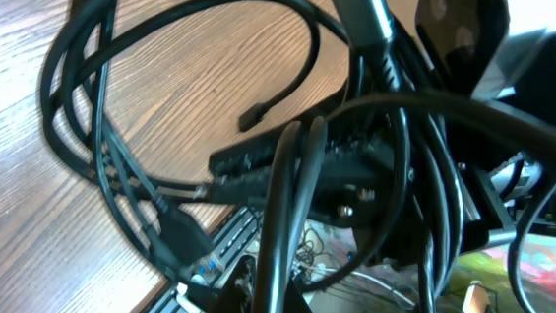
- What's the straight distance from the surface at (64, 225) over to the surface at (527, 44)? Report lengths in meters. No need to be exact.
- Roughly 0.44 m
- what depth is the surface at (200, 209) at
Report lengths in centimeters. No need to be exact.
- Roughly 49 cm
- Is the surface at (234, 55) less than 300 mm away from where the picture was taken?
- No
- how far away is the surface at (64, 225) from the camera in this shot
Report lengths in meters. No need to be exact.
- Roughly 0.37 m
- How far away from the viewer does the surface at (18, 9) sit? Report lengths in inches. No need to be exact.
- Roughly 14 in
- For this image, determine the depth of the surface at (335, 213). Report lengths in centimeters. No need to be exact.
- Roughly 15 cm
